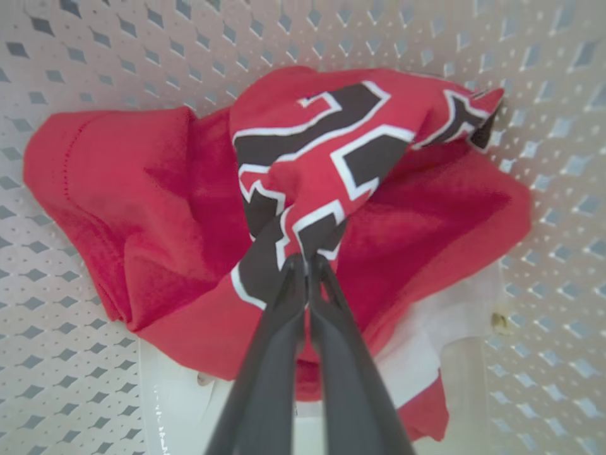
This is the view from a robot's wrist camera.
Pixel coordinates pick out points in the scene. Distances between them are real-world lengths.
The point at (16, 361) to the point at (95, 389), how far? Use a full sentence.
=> Measured in 3D, the distance from the point at (16, 361) to the point at (95, 389) is 0.047 m.
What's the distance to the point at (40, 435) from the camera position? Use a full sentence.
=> The point at (40, 435) appears at a camera distance of 0.132 m.
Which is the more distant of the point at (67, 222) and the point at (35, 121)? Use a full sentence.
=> Measured from the camera, the farther of the point at (67, 222) and the point at (35, 121) is the point at (67, 222).
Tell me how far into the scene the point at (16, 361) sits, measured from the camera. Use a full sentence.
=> The distance from the camera to the point at (16, 361) is 0.126 m.
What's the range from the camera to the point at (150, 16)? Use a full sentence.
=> The camera is separated from the point at (150, 16) by 0.098 m.
